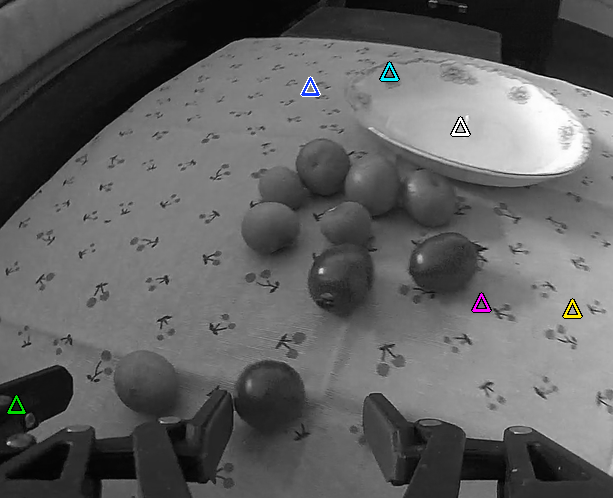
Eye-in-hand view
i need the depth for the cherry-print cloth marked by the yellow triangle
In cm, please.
19.0 cm.
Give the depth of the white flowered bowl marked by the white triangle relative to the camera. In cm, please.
It's 30.1 cm away.
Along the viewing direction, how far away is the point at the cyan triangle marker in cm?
About 32.6 cm from the camera.
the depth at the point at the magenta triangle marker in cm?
Roughly 19.7 cm.
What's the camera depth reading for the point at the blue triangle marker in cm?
That's 37.2 cm.
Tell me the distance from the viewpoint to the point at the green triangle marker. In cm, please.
Roughly 10.7 cm from the viewpoint.
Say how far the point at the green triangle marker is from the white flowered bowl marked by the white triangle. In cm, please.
Approximately 32.4 cm.
